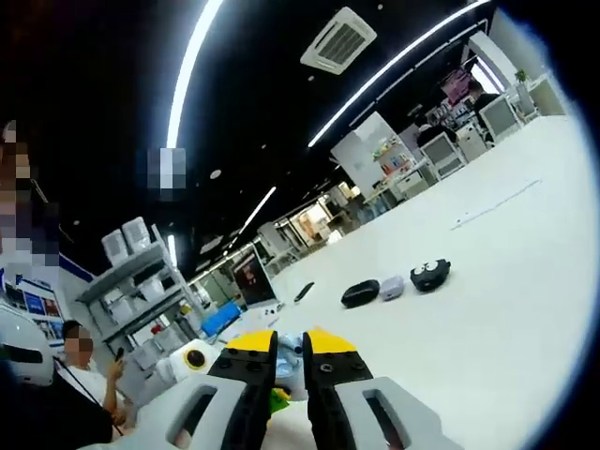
Need the farther of pixel (291,243) and pixel (212,138) from the camera. -> Pixel (291,243).
Which is the more faraway one, pixel (399,148) or pixel (307,217)? -> Pixel (307,217).
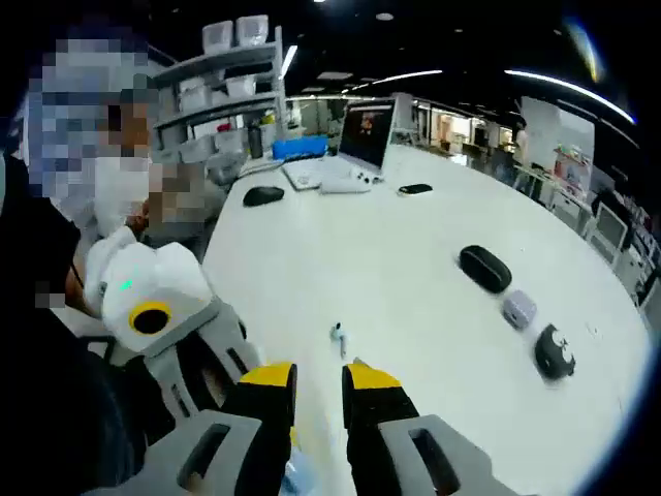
Need the farther of pixel (281,193) and pixel (445,373) from the camera. -> Pixel (281,193).
Which is the more faraway one, pixel (273,286) or pixel (350,359)? -> Pixel (273,286).
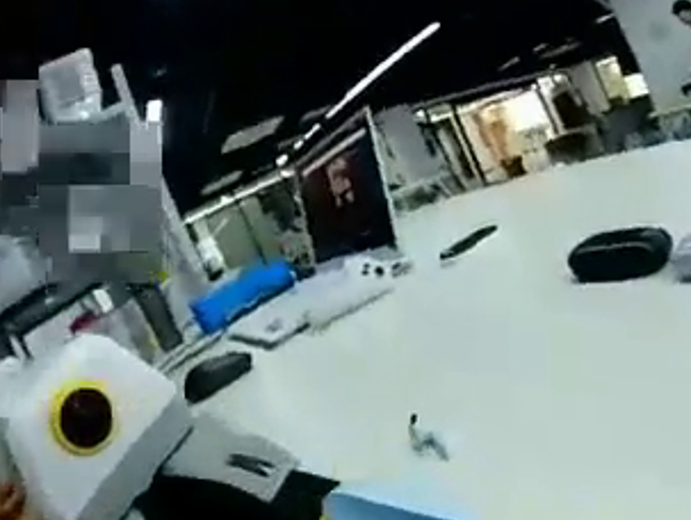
Need the farther of pixel (498,62) and pixel (477,320) from the camera. -> Pixel (498,62).
Which is the more faraway one, pixel (354,470) or pixel (464,325)? -> Pixel (464,325).
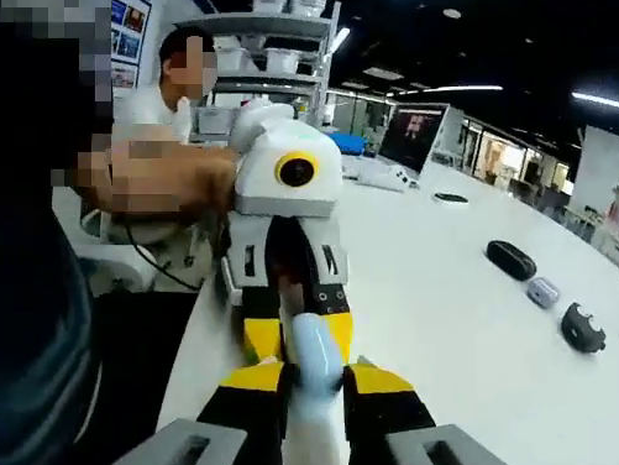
Need the farther of pixel (377,108) and pixel (428,345) from the camera. -> Pixel (377,108).
Which is the more faraway one, pixel (137,83) or pixel (361,144)? -> Pixel (137,83).
